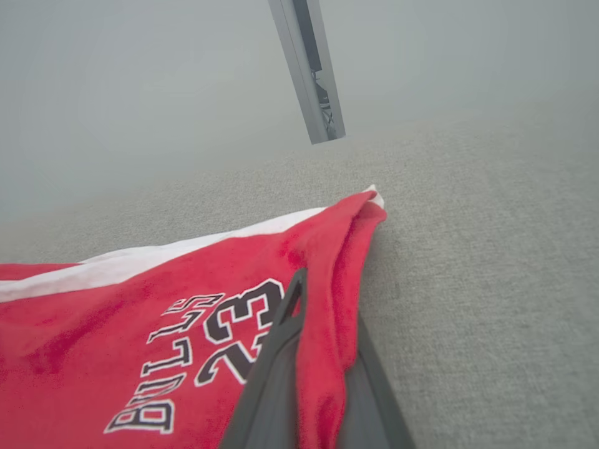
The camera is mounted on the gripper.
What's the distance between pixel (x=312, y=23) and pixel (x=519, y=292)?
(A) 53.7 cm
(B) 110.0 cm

A

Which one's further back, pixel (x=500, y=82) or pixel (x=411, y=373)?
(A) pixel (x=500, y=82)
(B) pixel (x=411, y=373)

A

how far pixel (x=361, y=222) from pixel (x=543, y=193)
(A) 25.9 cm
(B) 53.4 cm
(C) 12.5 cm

C

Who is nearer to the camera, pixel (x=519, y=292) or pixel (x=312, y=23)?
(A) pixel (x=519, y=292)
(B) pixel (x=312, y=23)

A

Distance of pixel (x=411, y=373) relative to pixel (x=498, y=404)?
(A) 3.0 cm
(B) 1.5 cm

A

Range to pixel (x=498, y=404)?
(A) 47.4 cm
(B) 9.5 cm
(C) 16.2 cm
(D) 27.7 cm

B

